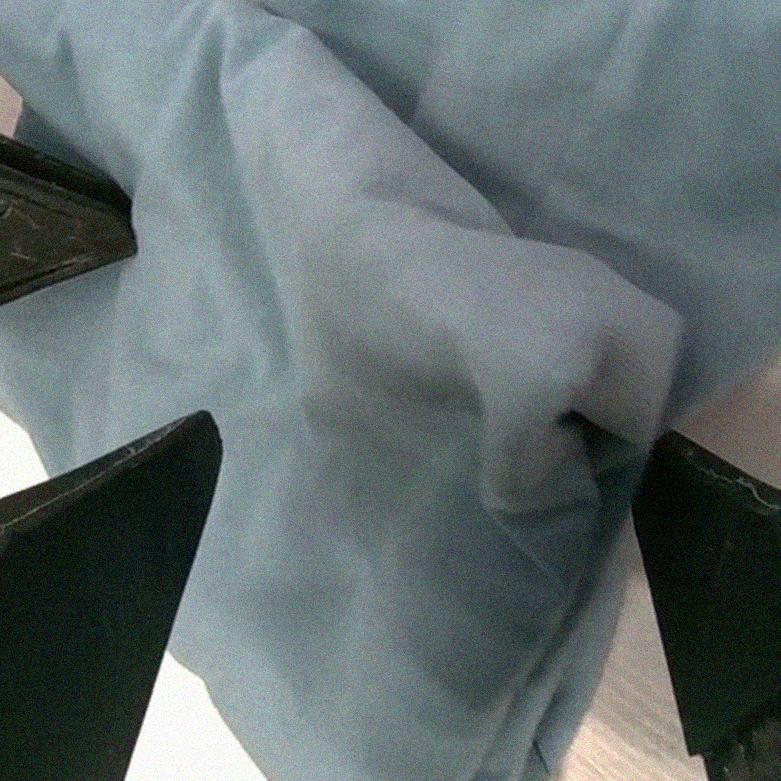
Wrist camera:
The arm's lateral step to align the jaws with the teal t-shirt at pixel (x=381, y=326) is 0.006 m left.
